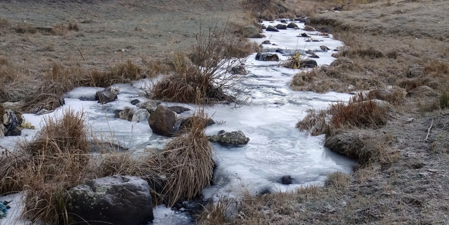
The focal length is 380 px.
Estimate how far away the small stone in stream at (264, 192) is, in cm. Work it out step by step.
Edges: (258, 192), (271, 189)
Real size: about 13.8 cm
Size in pixels = sqrt((271 - 258)^2 + (192 - 189)^2) = 13 px
Depth = focal length * real size / size in pixels = 380 * 13.8 / 13 = 403.4 cm
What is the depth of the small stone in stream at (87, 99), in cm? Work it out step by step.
Edges: (78, 98), (95, 99)
Real size: about 29.1 cm
Size in pixels = sqrt((95 - 78)^2 + (99 - 98)^2) = 17 px
Depth = focal length * real size / size in pixels = 380 * 29.1 / 17 = 650.5 cm
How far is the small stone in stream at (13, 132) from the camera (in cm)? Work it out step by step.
Edges: (4, 133), (21, 132)
Real size: about 21.3 cm
Size in pixels = sqrt((21 - 4)^2 + (133 - 132)^2) = 17 px
Depth = focal length * real size / size in pixels = 380 * 21.3 / 17 = 476.1 cm
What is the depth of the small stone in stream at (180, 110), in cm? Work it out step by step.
Edges: (169, 109), (190, 109)
Real size: about 33.3 cm
Size in pixels = 190 - 169 = 21 px
Depth = focal length * real size / size in pixels = 380 * 33.3 / 21 = 602.6 cm
